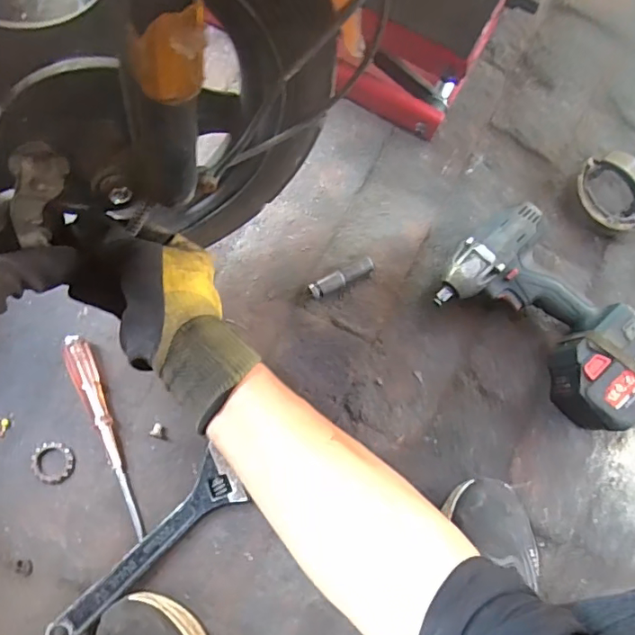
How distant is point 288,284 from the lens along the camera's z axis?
0.610 meters

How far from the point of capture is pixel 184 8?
0.730 feet

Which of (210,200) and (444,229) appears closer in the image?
(210,200)

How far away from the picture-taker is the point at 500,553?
52.5 centimetres

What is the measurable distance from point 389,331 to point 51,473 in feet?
1.350

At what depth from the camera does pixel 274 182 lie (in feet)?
1.524

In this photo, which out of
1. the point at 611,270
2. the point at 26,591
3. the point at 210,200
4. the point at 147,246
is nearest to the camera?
the point at 147,246

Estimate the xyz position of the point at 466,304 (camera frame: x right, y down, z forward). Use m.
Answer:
(0.177, -0.016, 0.612)

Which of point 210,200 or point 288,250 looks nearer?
point 210,200

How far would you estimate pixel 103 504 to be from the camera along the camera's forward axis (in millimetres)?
565

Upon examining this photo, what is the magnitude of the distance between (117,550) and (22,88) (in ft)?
1.542

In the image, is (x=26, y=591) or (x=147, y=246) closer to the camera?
(x=147, y=246)

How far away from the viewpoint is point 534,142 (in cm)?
66.0

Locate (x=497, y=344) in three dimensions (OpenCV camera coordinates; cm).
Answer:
(21.7, 3.2, 61.7)

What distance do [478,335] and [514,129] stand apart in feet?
0.897

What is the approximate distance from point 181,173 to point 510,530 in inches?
18.75

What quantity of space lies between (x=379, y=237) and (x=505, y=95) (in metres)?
0.262

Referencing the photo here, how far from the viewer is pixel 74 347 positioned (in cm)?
56.1

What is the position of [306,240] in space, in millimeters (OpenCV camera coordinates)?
(-14, -93, 618)

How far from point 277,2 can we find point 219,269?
0.337 meters

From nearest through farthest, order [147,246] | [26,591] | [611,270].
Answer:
1. [147,246]
2. [26,591]
3. [611,270]

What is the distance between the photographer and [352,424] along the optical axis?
23.33 inches

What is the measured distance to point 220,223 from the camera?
49.2 cm
